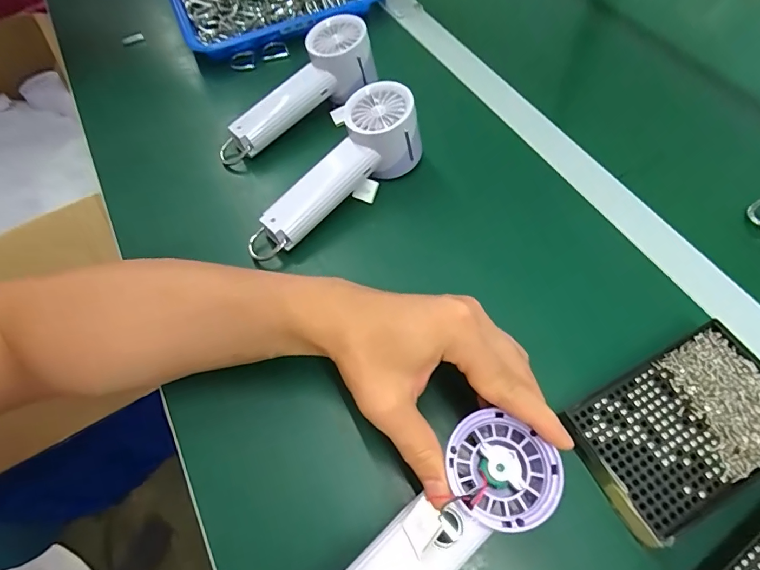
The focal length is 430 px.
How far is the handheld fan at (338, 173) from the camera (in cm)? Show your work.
Edge pixels: (248, 246), (416, 114)
True span: about 19.4 cm
Apparent span = sqrt((416 - 248)^2 + (246 - 114)^2) = 214 px
Distance = focal length * true span / apparent span = 430 * 19.4 / 214 = 39.0 cm
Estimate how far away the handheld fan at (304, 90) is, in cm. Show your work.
Edge pixels: (219, 152), (371, 45)
True span: about 19.3 cm
Apparent span = sqrt((371 - 219)^2 + (152 - 45)^2) = 186 px
Distance = focal length * true span / apparent span = 430 * 19.3 / 186 = 44.6 cm
